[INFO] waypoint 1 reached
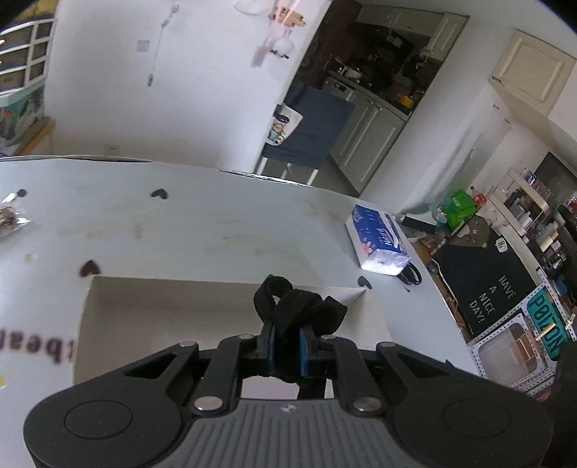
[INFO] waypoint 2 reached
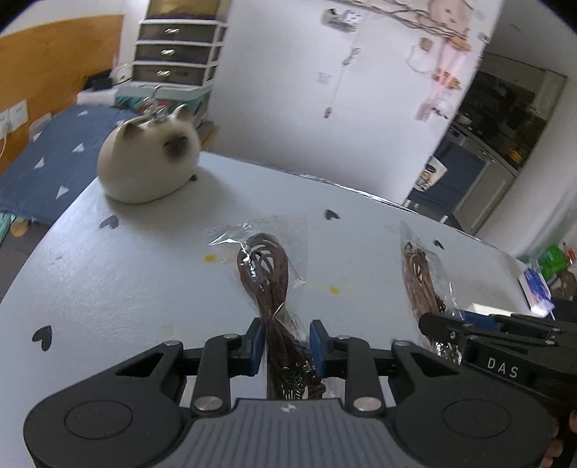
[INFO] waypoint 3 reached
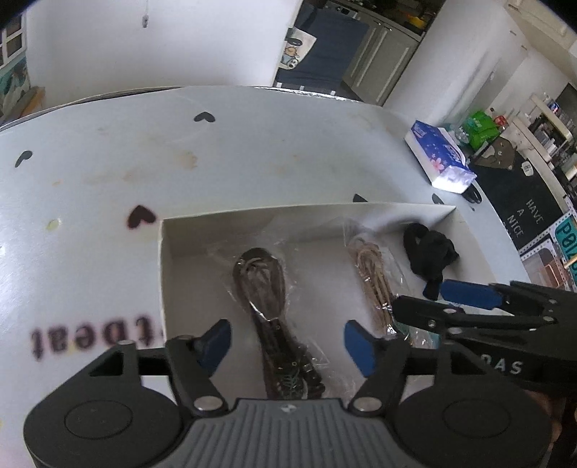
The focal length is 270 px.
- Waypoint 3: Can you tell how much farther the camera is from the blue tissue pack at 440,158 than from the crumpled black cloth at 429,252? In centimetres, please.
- 9.5cm
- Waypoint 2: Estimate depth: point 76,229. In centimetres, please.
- 28.6cm
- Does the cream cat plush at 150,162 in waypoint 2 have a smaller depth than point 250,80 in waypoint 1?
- Yes
